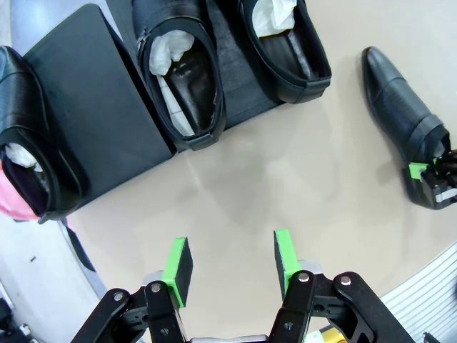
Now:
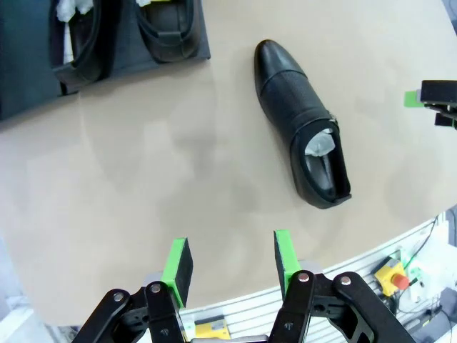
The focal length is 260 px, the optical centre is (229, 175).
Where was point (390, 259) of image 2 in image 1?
out of view
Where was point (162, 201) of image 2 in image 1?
[300, 233]
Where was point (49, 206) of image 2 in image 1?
hidden
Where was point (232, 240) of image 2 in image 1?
[368, 251]
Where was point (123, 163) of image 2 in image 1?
[254, 207]
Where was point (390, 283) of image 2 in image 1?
out of view
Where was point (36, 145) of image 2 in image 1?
[143, 210]
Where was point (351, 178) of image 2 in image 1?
hidden
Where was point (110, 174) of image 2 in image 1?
[241, 221]
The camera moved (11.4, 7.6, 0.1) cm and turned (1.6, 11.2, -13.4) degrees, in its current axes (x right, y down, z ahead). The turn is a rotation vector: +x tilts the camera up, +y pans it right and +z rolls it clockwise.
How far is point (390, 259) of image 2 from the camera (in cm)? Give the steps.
Same point in image 1: out of view, so can't triangulate
Depth by eye ≈ 60.0 cm
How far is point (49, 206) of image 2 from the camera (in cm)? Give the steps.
Same point in image 1: hidden, so can't triangulate
Depth by eye ≈ 37.0 cm
